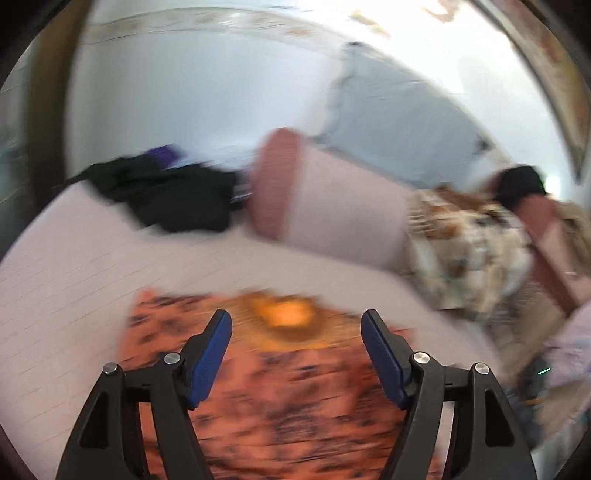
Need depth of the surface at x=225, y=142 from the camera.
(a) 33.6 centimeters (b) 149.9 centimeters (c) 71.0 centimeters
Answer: c
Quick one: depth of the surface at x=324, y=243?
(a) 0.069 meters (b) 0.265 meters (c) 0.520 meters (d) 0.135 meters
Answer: c
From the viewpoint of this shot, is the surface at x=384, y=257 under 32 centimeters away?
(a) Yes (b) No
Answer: b
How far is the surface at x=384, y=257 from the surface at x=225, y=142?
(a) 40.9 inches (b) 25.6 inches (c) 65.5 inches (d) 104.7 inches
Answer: b
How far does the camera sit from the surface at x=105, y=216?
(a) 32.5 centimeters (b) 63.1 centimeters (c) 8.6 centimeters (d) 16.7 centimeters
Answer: a
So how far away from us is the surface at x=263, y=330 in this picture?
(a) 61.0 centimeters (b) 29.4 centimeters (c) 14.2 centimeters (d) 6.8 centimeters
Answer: b
